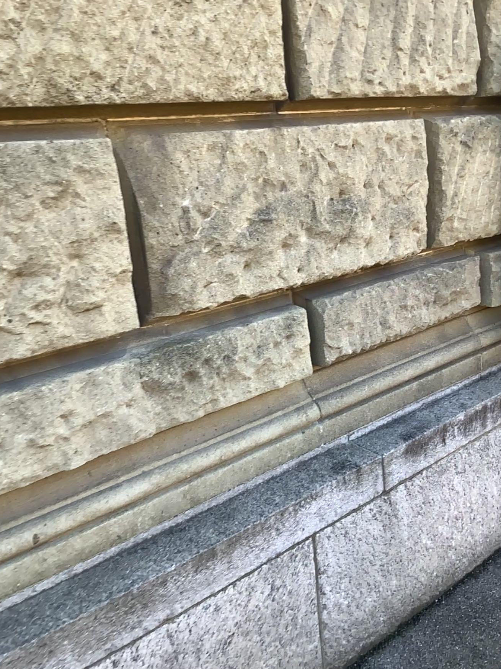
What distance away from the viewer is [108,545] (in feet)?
4.95

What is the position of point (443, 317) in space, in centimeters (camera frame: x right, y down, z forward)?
(72, -6, 225)

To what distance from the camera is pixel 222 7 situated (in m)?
1.47

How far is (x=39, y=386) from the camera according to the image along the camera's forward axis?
1336 millimetres

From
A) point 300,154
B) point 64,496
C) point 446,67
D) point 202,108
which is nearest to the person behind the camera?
point 64,496

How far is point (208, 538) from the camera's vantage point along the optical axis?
156cm

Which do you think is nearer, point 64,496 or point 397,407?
point 64,496

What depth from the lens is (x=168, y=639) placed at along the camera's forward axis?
149 cm

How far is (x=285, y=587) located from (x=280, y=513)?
0.76 feet

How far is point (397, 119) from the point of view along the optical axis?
1.99 m

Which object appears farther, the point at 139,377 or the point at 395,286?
the point at 395,286

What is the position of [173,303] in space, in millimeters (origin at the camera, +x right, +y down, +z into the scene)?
(-192, -78, 1528)

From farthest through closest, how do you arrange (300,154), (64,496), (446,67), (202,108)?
1. (446,67)
2. (300,154)
3. (202,108)
4. (64,496)

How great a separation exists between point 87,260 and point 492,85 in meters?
1.65

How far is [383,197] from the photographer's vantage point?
193 cm

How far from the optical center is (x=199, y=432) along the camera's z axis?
5.53 feet

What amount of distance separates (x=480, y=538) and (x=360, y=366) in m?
0.94

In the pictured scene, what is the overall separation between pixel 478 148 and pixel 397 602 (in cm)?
162

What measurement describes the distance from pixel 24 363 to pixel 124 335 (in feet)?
0.84

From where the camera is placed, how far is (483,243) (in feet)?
7.81

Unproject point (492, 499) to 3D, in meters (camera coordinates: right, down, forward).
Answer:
(0.95, 0.64, 2.39)

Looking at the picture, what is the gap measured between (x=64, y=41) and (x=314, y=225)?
31.9 inches

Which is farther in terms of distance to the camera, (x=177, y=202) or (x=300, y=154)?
(x=300, y=154)
